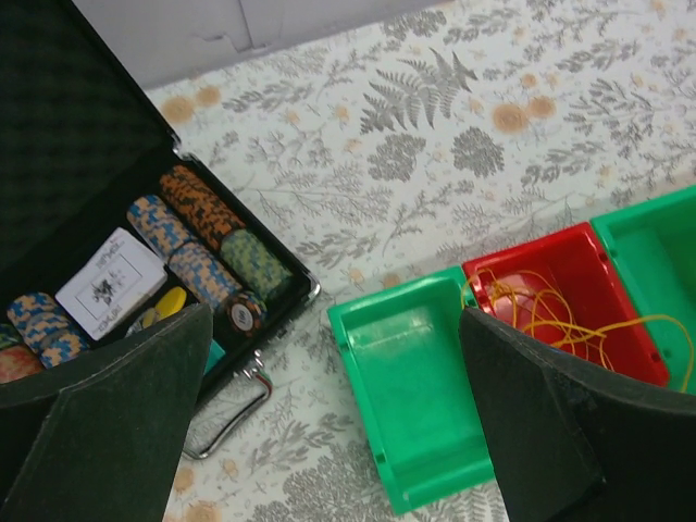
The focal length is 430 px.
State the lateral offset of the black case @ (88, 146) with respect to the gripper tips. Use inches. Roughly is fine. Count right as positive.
-9
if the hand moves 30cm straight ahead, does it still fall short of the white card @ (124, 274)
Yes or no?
no
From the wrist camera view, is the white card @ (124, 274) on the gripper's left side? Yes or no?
yes
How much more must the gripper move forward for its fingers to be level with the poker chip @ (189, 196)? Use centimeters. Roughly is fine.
24
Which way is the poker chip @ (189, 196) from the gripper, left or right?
left
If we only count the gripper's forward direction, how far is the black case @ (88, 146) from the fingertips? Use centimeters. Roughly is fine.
25
